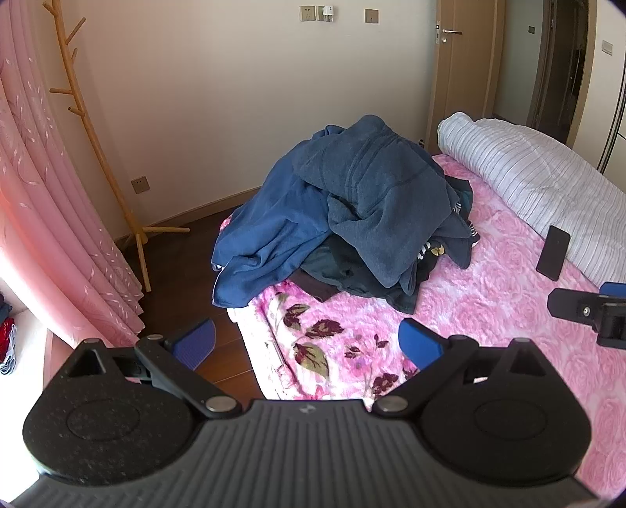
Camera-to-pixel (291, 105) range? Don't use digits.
one hundred forty-five centimetres
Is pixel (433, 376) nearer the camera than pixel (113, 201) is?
yes
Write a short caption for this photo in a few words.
Pile of dark clothes on a pink bed
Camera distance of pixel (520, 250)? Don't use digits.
sixty-seven centimetres
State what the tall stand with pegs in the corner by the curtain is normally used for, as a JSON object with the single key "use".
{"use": "hanging coats, hats and other clothing"}
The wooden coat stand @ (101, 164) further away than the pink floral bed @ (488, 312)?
yes
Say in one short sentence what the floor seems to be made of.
The floor seems to be made of dark brown wood or a wood-look laminate.
